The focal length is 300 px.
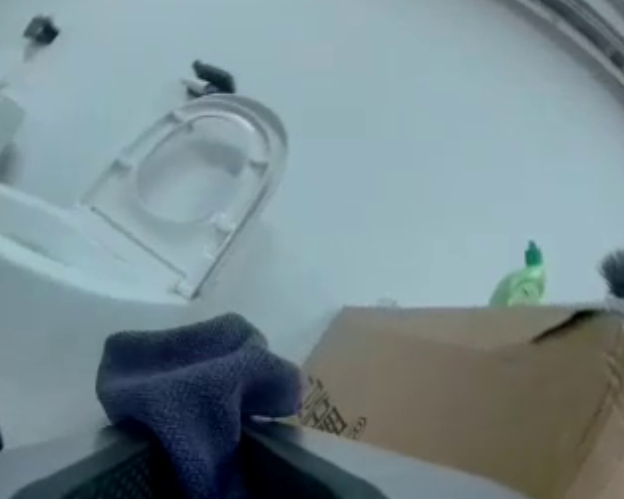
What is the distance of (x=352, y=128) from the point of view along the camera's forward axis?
1.028m

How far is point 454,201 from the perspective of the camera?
40.42 inches

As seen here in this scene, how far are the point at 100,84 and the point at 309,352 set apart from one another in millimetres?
1327

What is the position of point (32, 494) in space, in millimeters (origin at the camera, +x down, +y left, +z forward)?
(49, 50, 30)

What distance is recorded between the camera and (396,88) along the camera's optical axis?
1082 mm

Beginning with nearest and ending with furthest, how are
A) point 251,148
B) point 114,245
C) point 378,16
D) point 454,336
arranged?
point 454,336 → point 114,245 → point 251,148 → point 378,16

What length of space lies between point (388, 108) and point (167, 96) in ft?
2.642

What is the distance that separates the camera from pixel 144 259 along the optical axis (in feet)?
1.869

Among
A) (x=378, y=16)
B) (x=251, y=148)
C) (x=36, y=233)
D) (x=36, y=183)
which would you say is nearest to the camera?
(x=36, y=233)

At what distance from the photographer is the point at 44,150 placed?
871 mm

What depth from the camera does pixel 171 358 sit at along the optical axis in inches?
3.33

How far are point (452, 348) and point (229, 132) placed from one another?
0.706 metres

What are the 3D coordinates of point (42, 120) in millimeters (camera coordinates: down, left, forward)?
(-604, 1105, 893)

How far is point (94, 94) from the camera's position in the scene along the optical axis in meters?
0.944

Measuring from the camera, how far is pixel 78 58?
972 mm

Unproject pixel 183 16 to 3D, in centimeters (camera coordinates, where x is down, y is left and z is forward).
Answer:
(-104.4, 48.1, 105.8)

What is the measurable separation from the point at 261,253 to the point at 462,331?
68.5cm

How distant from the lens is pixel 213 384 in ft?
0.245

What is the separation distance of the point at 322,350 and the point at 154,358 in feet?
2.303

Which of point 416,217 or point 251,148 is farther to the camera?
point 416,217

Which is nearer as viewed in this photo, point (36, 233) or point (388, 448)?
point (388, 448)

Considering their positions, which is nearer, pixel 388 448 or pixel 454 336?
pixel 388 448

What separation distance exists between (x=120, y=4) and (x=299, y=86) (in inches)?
41.75
